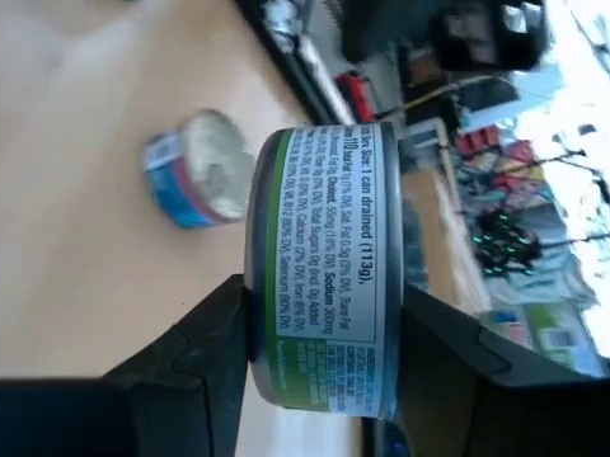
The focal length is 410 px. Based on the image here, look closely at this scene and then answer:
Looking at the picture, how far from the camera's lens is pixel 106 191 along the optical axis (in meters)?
0.24

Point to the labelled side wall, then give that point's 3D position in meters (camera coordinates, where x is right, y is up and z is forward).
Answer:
(323, 255), at (0.004, -0.006, 0.089)

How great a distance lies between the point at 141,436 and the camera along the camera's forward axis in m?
0.04

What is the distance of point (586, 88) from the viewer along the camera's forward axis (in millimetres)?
3740

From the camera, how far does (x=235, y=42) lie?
46.3 cm

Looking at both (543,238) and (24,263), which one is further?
(543,238)

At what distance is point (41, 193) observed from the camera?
203 mm

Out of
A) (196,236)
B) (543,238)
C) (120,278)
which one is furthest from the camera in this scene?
(543,238)

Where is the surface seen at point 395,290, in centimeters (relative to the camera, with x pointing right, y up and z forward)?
(1.8, -1.3, 8.8)

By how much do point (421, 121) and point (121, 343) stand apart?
3.88m

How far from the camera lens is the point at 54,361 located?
0.19 metres

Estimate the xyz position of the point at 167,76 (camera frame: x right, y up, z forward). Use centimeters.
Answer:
(-11.3, 12.4, 32.7)

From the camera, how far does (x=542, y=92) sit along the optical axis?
3.84 metres

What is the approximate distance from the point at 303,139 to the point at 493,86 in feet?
13.45

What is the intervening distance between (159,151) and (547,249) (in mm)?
3847

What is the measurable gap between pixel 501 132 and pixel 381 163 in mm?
4203

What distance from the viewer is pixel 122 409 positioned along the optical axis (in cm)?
3.5

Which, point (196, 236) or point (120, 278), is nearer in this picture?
point (120, 278)
